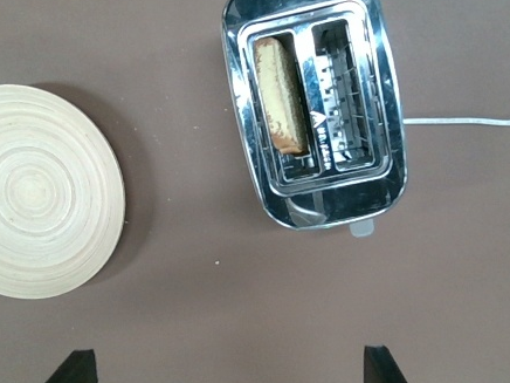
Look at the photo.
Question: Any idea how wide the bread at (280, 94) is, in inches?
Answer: 1.6 inches.

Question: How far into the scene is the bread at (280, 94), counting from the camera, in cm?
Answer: 43.2 centimetres.

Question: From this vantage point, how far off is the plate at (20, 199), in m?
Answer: 0.658 metres.

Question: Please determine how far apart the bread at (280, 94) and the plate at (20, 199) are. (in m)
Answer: 0.447 metres.

